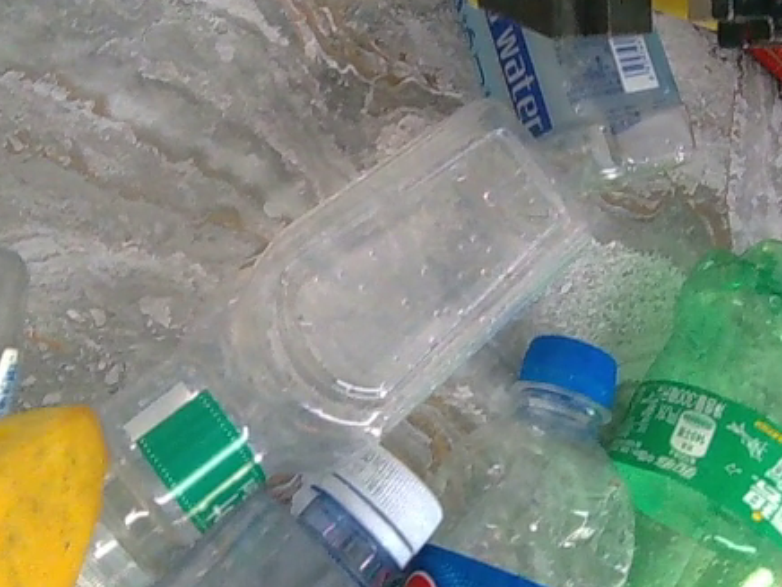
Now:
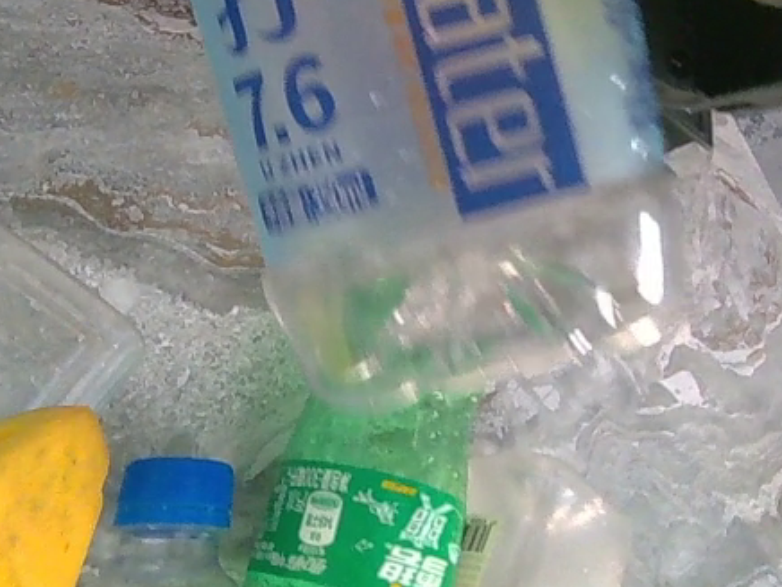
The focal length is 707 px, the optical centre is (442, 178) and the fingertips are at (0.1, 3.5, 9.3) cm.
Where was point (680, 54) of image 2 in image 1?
out of view
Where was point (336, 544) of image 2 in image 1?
[706, 459]
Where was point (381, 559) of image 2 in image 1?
[746, 486]
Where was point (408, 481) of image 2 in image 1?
[779, 428]
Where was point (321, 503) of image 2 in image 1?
[695, 421]
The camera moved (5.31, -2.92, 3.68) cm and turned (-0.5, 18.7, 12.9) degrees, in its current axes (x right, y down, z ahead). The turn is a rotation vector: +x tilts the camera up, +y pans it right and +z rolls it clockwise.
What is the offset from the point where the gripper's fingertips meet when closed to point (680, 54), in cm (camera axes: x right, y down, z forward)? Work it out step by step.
Match in image 1: out of view, so can't triangulate
Depth by eye ≈ 14.5 cm
Right of the camera = (x - centre x) × depth / focal length = (680 - 442) × 14.5 / 707 = 4.9 cm
Down from the camera = (y - centre y) × depth / focal length = (54 - 178) × 14.5 / 707 = -2.5 cm
From the fingertips = (right, down, depth) - fingertips = (4.9, -2.5, 14.5) - (0.1, 3.5, 9.3) = (4.8, -6.0, 5.2) cm
Between the fingers? no
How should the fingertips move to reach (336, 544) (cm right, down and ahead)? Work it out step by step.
Match in image 1: (706, 459)
Lens distortion: small
With the camera's turn undone = (706, 459) rotated by (0.5, -18.7, -12.9) degrees = (515, 395)
Shift in x = 515 - 336 = 179 px
Pixels from centre = 515 - 442 = 73 px
Depth = (focal length × move right - pixels from centre × move ahead) / shift = (707 × 5.31 - 73 × 3.68) / 179 = (3754.17 - 268.64) / 179 = 3485.53 / 179 = 19.5 cm
Right of the camera = (x - centre x) × depth / focal length = (336 - 442) × 19.5 / 707 = -2.9 cm
Down from the camera = (y - centre y) × depth / focal length = (544 - 178) × 19.5 / 707 = 10.1 cm
From the fingertips = (right, down, depth) - fingertips = (-2.9, 10.1, 19.5) - (0.1, 3.5, 9.3) = (-3.0, 6.6, 10.2) cm
Between the fingers? no
